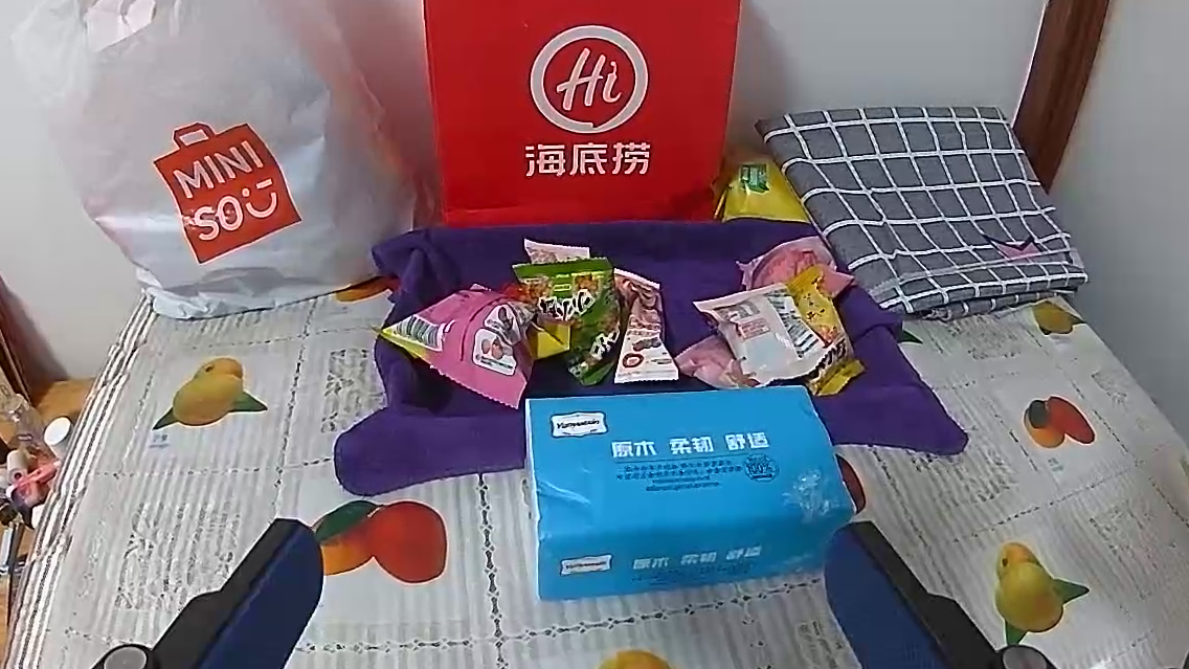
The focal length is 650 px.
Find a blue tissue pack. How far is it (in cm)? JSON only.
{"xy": [663, 488], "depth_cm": 28.5}
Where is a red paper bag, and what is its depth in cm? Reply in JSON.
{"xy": [581, 39], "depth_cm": 40.7}
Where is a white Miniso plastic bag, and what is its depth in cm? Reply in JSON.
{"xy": [215, 119], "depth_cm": 35.3}
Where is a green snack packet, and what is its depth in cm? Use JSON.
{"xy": [575, 294], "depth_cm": 40.0}
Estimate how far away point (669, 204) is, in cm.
50.8
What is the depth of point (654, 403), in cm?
32.5
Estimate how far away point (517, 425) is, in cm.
34.7
